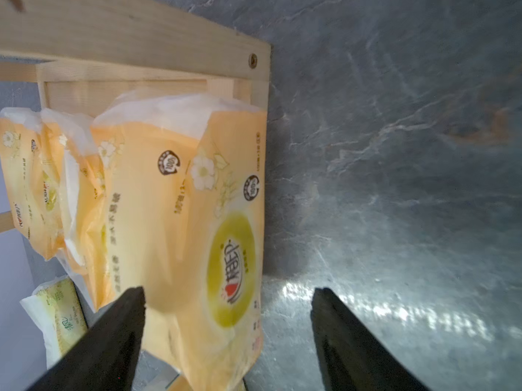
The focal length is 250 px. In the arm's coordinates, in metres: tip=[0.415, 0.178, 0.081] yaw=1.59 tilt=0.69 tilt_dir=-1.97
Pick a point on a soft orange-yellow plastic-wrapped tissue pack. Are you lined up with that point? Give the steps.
Soft orange-yellow plastic-wrapped tissue pack: pixel (158, 199)
Spot straight below the gripper: (295, 236)
Gap right in the picture: about -0.029 m
Gap up in the picture: about 0.035 m
Picture right, in the arm's axes = (cos(yaw), sin(yaw)) = (cos(1.59), sin(1.59)) = (-0.019, 1.000)
Picture up, in the arm's axes = (-sin(yaw), cos(yaw)) = (-1.000, -0.019)
Move = gap right * picture right + gap up * picture up = -0.029 * (-0.019, 1.000) + 0.035 * (-1.000, -0.019) = (-0.034, -0.030) m
Goal = tip + move = (0.415, 0.178) + (-0.034, -0.030) = (0.381, 0.148) m
Length of the move = sqrt((-0.034)^2 + (-0.030)^2) = 0.045 m
Lined up (within 0.02 m)? 0.045 >= 0.02, so no
